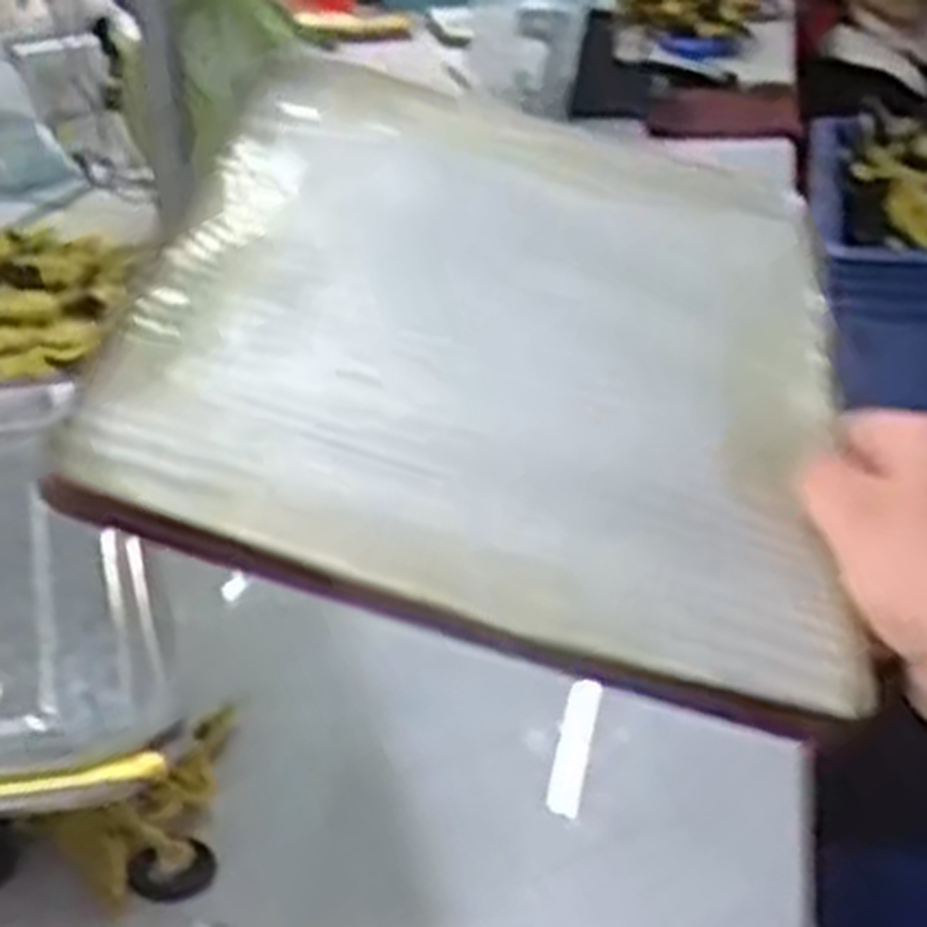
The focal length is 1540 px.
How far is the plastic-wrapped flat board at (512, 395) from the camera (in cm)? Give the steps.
Edge pixels: (57, 433), (875, 680)
Actual span ≈ 28.7 cm
Apparent span = sqrt((875 - 57)^2 + (680 - 433)^2) = 854 px
Distance from the camera = focal length * actual span / apparent span = 1540 * 28.7 / 854 = 51.8 cm
